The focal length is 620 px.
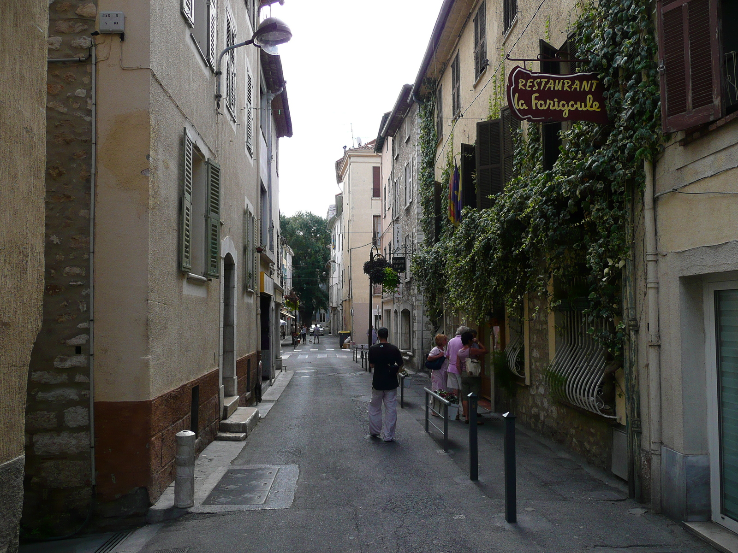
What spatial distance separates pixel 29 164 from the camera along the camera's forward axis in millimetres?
4020

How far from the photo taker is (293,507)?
608cm

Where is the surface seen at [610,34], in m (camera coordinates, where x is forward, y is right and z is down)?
(6.50, 2.53, -2.53)

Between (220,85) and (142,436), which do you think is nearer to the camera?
(142,436)

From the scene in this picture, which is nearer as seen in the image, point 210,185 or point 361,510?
point 361,510

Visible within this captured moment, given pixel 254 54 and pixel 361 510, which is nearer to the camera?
pixel 361 510

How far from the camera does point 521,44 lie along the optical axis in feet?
34.6

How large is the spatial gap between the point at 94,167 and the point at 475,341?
23.6ft

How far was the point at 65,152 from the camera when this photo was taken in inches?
234

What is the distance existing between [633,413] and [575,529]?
150cm

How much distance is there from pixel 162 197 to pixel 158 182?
19cm

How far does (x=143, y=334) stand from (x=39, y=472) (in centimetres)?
155

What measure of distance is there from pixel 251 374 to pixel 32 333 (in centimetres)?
1013

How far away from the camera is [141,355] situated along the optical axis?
589 cm

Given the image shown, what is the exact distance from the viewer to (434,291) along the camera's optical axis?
1766 centimetres

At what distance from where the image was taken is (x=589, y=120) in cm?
652

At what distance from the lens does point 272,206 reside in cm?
1994

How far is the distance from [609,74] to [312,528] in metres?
5.37

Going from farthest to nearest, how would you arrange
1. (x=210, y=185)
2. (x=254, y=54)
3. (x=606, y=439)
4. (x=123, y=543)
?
(x=254, y=54)
(x=210, y=185)
(x=606, y=439)
(x=123, y=543)

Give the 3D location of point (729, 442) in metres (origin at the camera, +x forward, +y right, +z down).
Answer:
(5.21, 3.02, 1.39)

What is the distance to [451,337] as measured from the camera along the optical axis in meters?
17.4

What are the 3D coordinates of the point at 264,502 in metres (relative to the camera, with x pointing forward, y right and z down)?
(6.29, -1.06, 2.29)

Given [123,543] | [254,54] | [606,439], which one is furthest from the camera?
[254,54]
